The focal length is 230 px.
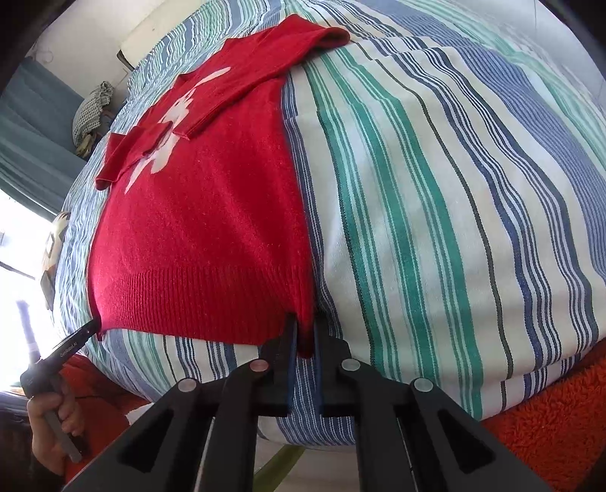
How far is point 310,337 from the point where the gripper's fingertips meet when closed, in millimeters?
33

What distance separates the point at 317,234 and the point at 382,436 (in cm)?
8.2

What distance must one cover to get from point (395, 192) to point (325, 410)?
0.281ft

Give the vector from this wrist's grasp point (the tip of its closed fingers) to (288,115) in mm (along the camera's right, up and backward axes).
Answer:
(-12, 132, -2)

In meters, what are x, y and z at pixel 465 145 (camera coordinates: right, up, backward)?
(0.075, 0.055, -0.081)

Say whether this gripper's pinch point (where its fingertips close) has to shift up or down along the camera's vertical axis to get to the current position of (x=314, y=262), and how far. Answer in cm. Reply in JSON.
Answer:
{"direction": "up", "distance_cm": 3.6}

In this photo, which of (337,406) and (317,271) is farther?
(317,271)

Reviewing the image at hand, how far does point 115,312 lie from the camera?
0.14 meters

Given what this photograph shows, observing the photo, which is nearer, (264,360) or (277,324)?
(264,360)

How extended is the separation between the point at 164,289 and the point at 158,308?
1.4cm

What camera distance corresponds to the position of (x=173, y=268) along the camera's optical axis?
0.406 feet

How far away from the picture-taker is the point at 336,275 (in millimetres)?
95

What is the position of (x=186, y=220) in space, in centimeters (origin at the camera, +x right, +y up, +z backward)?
(-7.4, 2.5, -13.0)

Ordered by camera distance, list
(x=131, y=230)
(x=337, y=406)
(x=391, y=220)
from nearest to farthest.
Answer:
1. (x=337, y=406)
2. (x=391, y=220)
3. (x=131, y=230)

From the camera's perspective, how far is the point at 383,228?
0.290 ft

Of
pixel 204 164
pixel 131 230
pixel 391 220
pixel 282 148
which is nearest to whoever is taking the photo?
pixel 391 220

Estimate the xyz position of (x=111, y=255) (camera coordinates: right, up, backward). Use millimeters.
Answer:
(-192, 5, -173)

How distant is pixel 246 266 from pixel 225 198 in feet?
0.14

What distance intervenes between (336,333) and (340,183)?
0.07m

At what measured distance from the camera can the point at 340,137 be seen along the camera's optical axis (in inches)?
4.26

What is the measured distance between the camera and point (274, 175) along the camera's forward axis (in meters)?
0.12

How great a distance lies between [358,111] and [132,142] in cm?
37.5

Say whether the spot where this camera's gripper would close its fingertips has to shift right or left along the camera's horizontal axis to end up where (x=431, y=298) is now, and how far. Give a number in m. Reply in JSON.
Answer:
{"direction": "right", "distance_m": 0.045}

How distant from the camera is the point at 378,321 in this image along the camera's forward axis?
0.283 ft

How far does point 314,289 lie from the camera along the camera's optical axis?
101 mm

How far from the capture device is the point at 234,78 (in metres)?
0.18
